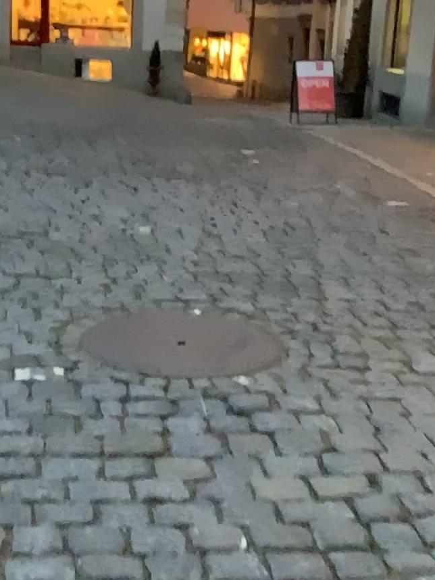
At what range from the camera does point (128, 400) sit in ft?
11.5

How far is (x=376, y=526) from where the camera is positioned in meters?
2.82

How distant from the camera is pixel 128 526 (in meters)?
2.73

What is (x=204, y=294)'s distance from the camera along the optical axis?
4667mm

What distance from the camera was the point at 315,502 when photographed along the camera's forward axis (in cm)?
294

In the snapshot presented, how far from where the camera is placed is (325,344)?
4.16 m

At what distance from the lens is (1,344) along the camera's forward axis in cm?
389
